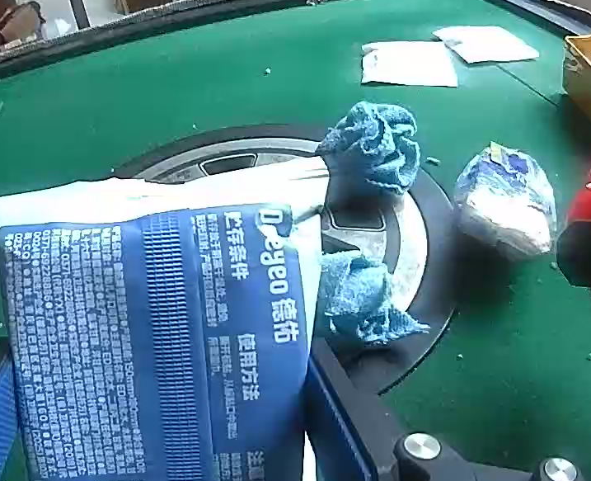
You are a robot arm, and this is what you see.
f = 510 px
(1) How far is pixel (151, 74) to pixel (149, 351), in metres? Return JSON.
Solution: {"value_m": 0.393}
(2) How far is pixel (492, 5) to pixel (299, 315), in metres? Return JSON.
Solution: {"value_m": 0.562}
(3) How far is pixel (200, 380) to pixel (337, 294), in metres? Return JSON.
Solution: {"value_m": 0.077}
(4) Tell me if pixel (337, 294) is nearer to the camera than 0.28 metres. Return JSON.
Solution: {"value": true}
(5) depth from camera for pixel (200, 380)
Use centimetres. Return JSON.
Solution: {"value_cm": 10.2}
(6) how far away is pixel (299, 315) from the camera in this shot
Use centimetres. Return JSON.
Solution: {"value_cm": 10.8}
